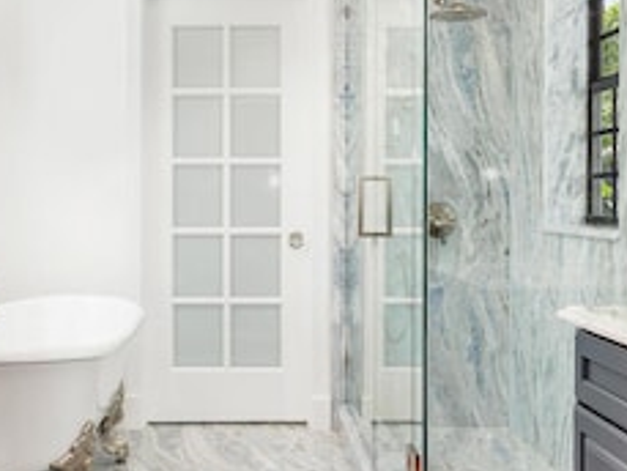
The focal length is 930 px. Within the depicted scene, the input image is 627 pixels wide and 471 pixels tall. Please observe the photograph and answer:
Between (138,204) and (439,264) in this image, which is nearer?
(439,264)

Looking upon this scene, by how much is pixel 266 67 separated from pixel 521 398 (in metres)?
2.25

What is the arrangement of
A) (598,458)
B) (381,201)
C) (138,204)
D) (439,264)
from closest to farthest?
(598,458) < (439,264) < (381,201) < (138,204)

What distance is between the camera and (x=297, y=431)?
178 inches

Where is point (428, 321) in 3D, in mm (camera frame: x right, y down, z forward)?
(341, 261, 2881)

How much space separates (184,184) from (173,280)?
0.49m

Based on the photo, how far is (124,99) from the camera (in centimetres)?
443

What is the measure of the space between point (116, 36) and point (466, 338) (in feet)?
7.85

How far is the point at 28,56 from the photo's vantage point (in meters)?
4.41

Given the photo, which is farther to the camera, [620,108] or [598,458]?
[620,108]

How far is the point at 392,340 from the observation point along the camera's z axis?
3296 mm

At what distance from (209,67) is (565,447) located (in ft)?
8.45

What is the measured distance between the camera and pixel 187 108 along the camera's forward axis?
15.2ft

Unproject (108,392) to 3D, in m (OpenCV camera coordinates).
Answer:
(-0.86, 0.66, 3.83)

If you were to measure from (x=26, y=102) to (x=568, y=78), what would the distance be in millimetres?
2569

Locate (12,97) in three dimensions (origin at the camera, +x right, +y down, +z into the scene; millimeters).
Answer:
(-1472, -674, 4397)

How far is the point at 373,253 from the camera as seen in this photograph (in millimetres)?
3861

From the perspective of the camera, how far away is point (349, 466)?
392 cm

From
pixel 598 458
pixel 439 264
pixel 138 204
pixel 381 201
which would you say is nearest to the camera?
pixel 598 458

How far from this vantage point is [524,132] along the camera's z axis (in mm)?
3195

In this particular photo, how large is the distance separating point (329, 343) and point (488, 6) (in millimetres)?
1996

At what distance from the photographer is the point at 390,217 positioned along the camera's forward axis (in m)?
3.42
